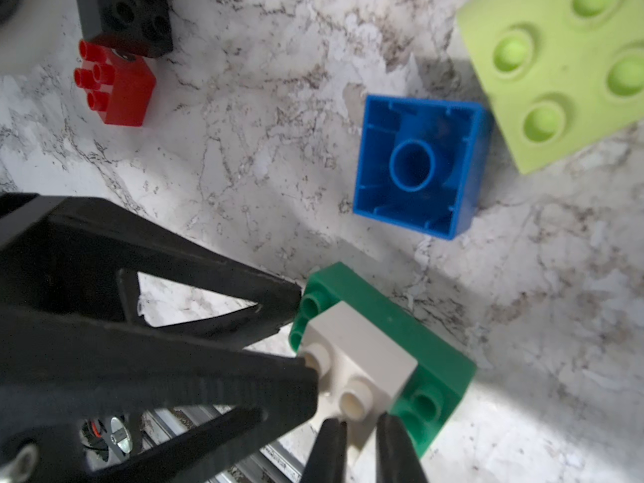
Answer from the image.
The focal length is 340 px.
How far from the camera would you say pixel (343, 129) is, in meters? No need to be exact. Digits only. 0.13
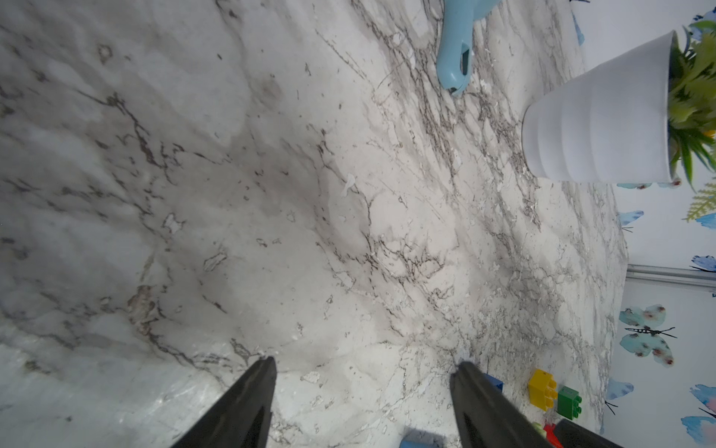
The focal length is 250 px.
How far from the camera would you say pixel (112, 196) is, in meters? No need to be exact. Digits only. 0.10
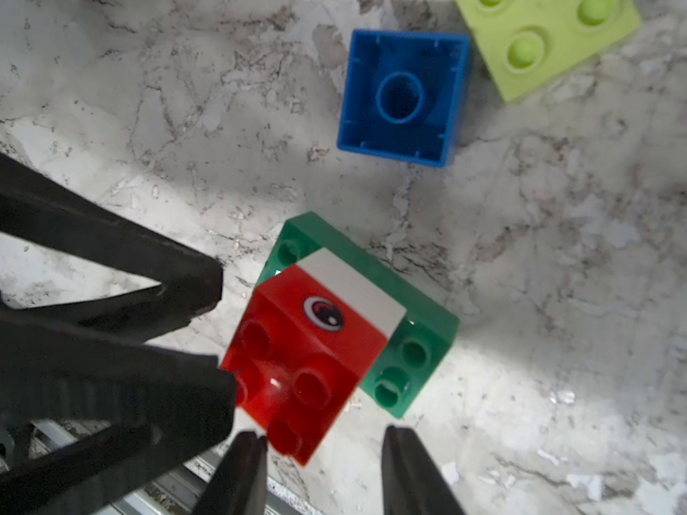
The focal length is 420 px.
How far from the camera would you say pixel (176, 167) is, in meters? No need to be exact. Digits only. 0.18
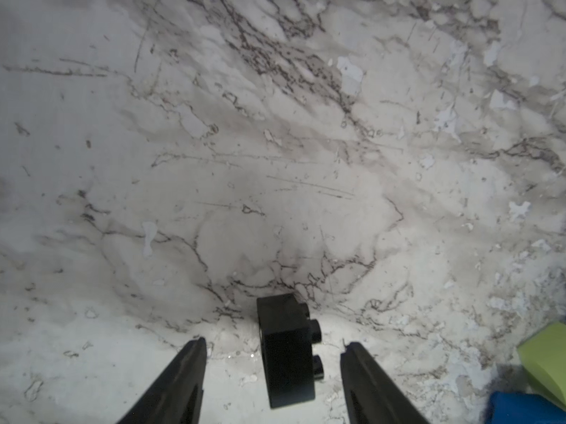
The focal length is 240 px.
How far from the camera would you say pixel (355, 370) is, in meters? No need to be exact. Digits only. 0.07
